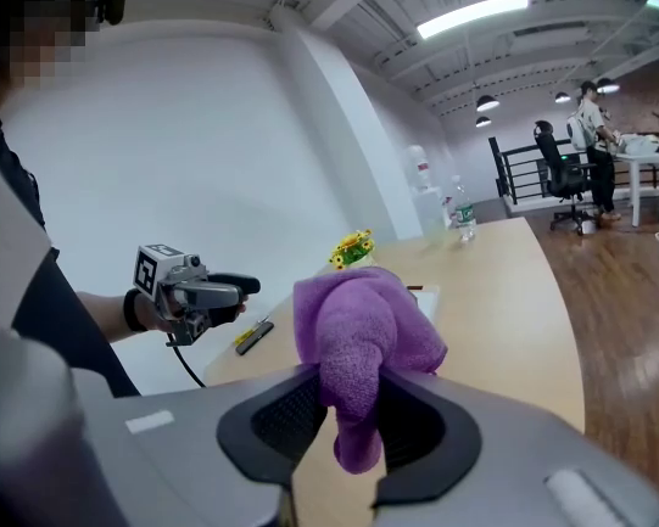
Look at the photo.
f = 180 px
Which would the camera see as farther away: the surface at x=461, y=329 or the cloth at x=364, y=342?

The surface at x=461, y=329

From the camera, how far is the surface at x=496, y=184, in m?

3.734 metres

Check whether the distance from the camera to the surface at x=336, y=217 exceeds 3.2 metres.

No

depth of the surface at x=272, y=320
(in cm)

75.4 centimetres

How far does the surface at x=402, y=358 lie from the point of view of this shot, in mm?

102 millimetres

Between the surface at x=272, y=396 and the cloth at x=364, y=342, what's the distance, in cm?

5.4 centimetres

